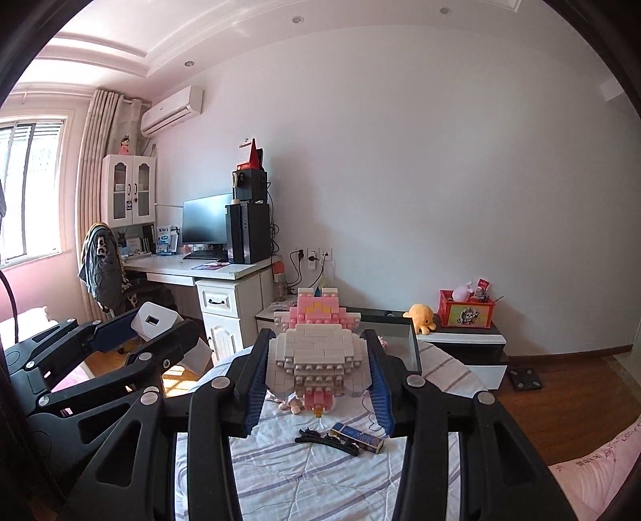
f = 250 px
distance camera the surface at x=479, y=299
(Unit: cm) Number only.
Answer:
125
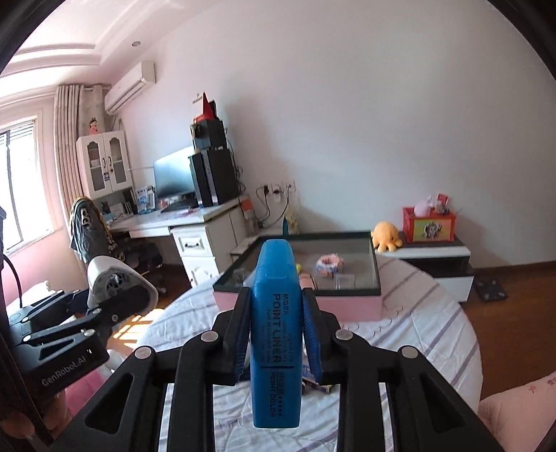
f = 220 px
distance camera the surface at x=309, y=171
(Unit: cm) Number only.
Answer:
146
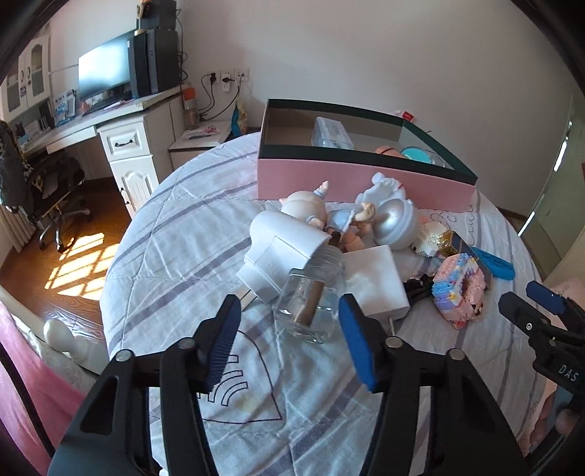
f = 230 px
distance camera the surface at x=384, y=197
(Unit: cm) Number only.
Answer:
19
